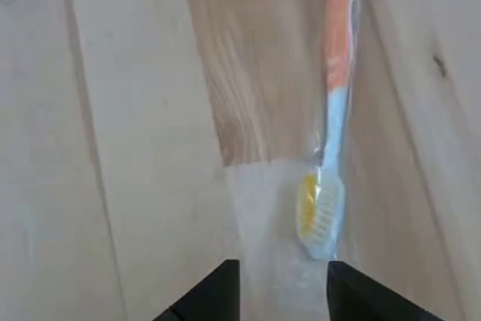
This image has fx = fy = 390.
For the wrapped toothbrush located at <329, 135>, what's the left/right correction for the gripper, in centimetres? Right: 2.2 cm.
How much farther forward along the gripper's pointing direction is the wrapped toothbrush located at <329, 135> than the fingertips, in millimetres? 59 mm.
